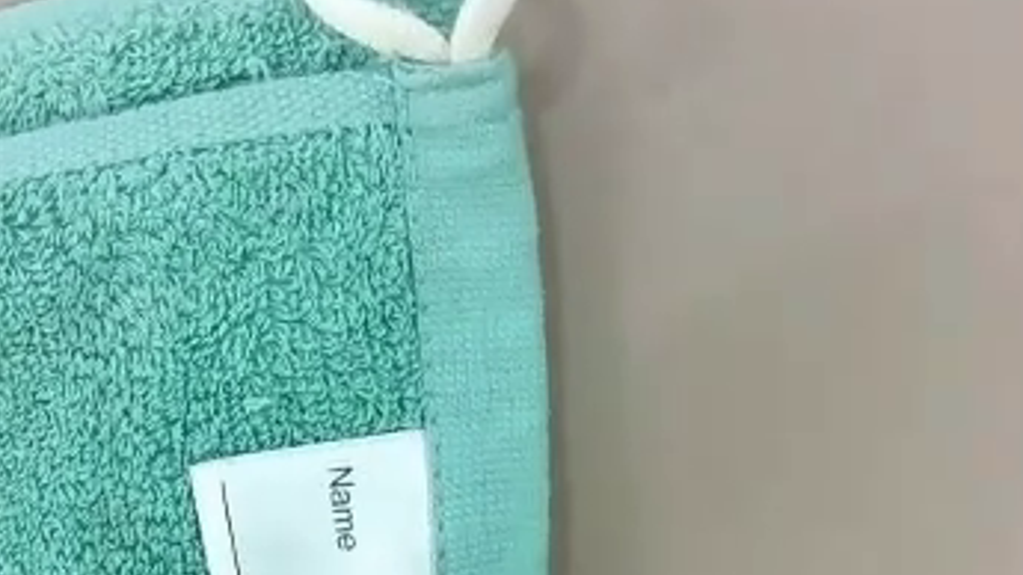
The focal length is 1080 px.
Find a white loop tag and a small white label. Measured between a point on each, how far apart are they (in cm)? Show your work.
White loop tag: pixel (392, 31), depth ≈ 13.1 cm
Small white label: pixel (315, 532), depth ≈ 14.4 cm
Offset in the image plane ≈ 6.5 cm
Depth offset = 14.4 - 13.1 = 1.3 cm
Distance = √(offset in the image plane² + depth offset²) = √(6.5² + 1.3²) = 6.6 cm
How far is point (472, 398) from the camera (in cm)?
14.1
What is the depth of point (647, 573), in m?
0.154
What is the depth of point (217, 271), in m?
0.142
